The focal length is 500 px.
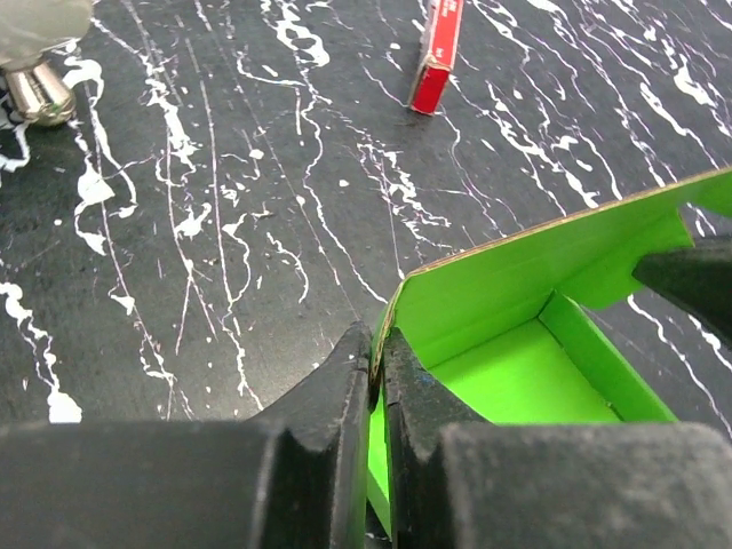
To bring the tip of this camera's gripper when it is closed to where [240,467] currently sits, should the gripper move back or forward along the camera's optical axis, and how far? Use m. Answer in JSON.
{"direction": "back", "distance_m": 0.117}

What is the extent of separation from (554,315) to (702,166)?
0.216m

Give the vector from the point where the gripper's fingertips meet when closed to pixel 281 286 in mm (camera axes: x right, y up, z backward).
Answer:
(-43, 13, -86)

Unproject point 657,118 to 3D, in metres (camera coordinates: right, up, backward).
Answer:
(0.221, 0.118, -0.365)

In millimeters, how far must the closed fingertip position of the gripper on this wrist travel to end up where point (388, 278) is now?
103

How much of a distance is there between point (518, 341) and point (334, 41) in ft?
0.732

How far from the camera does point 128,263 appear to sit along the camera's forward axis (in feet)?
0.737

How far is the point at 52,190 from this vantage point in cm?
23.3

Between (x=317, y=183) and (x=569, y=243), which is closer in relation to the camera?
(x=569, y=243)

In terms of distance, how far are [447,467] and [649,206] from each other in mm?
153

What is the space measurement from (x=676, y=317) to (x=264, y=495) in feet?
1.020

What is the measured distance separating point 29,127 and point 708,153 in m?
0.437

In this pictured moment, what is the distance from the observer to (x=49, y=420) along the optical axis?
19.0cm

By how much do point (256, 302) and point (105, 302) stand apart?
0.063 m

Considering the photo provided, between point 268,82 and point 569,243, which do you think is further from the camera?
point 268,82

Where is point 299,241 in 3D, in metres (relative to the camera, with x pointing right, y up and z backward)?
(-0.033, 0.016, -0.249)

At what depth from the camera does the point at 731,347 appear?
173 mm

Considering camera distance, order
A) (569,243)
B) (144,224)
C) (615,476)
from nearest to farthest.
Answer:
1. (615,476)
2. (569,243)
3. (144,224)

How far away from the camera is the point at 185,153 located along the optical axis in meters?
0.258

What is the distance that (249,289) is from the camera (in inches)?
9.12

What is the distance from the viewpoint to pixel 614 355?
0.223 m

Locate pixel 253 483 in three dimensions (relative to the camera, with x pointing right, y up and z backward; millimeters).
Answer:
(-7, -14, -33)

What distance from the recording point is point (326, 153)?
27.9 cm

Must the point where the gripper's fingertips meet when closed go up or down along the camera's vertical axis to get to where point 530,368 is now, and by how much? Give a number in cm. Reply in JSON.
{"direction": "down", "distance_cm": 2.6}

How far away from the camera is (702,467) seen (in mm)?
31

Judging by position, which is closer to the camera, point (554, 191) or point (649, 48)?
point (554, 191)

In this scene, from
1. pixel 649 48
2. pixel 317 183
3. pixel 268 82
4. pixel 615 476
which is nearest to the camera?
pixel 615 476
